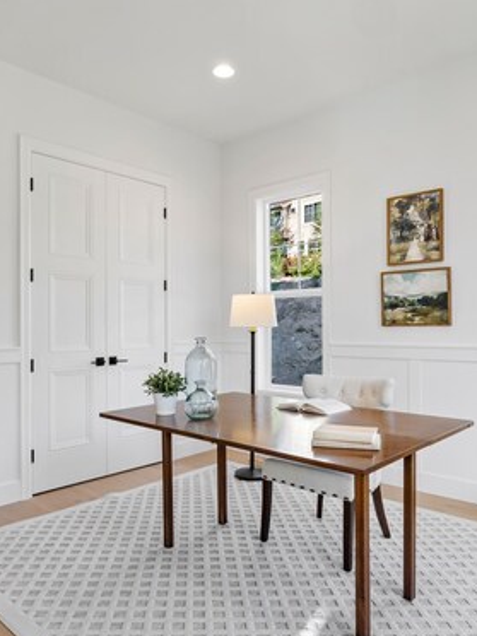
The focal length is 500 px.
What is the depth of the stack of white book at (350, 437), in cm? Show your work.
Edge pixels: (312, 435), (381, 439)
Physical size ≈ 25.1 cm
Size in the image = √((381 − 312)² + (439 − 435)²) = 69 px
Distance from the camera = focal length × physical size ÷ size in the image = 500 × 25.1 ÷ 69 = 181.9 cm
